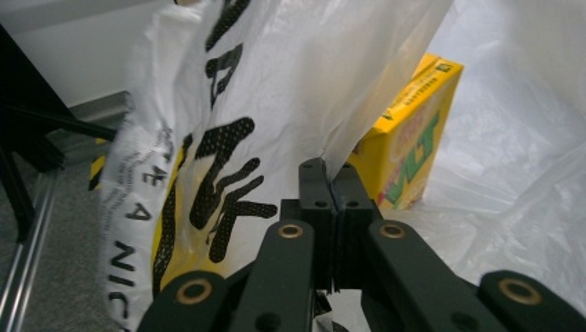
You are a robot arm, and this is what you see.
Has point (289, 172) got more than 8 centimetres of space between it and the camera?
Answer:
yes
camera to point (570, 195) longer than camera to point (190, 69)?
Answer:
yes
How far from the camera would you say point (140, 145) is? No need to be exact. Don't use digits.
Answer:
twelve centimetres
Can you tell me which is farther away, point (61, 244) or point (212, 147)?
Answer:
point (61, 244)
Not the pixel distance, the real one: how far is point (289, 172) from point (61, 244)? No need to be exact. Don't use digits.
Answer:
one hundred twenty centimetres
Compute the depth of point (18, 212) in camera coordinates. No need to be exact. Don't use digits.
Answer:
ninety-nine centimetres
